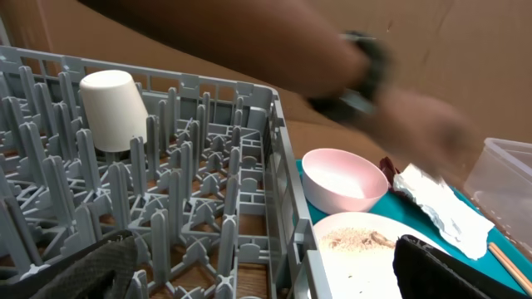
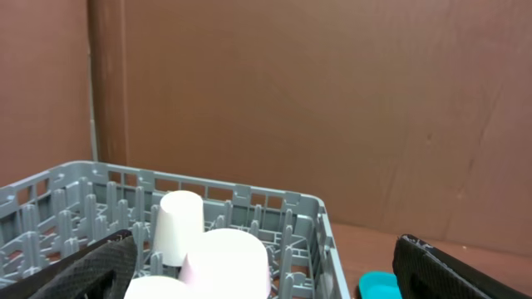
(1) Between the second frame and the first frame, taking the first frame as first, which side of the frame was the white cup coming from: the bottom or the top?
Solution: the top
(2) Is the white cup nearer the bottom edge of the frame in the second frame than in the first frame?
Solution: yes
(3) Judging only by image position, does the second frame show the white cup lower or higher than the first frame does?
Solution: lower
